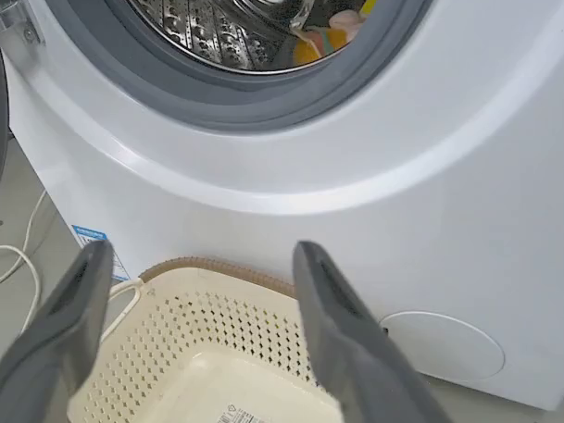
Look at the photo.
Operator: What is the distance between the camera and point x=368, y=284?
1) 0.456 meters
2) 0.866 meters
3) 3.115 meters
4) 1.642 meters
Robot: 1
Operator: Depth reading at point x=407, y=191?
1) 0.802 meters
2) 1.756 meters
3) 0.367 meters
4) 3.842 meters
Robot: 3
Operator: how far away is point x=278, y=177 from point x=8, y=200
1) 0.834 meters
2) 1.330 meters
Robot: 1
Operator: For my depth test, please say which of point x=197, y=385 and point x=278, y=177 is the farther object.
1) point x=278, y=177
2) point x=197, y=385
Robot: 2
